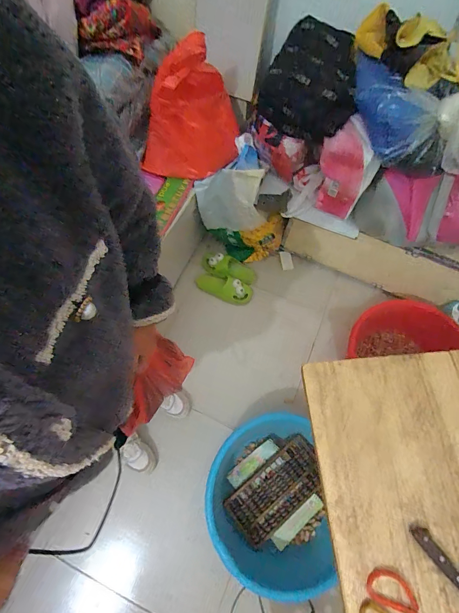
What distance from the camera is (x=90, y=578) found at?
946 mm

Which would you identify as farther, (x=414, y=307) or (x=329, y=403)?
(x=414, y=307)

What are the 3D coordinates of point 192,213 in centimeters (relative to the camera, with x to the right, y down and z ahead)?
(-14.3, -36.0, 116.0)

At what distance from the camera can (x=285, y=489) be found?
3.307ft

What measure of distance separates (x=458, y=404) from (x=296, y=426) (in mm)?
508

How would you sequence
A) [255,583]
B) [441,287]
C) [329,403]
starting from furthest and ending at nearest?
[441,287], [255,583], [329,403]

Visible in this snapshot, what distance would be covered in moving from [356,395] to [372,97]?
0.80 m

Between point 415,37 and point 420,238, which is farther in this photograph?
point 420,238

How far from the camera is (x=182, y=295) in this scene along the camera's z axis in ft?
4.42

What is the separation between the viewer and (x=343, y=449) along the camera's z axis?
0.66m

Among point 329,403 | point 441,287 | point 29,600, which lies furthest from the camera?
point 441,287

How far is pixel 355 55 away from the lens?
0.84 m

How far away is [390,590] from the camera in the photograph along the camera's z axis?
55.1 cm

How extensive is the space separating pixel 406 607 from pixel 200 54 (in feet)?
4.29

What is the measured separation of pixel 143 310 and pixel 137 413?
31.2 cm

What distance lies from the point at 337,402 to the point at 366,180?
0.71 meters

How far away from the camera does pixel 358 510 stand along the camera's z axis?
0.61m

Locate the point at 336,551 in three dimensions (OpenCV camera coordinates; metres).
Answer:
(0.210, 0.481, 0.590)

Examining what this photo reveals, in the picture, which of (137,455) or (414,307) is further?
(414,307)

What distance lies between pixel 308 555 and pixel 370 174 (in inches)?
47.10

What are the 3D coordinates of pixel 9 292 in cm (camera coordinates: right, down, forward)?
(-12.9, -0.8, 17.7)

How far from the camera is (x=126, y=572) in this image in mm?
970

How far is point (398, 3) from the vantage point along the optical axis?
870 mm
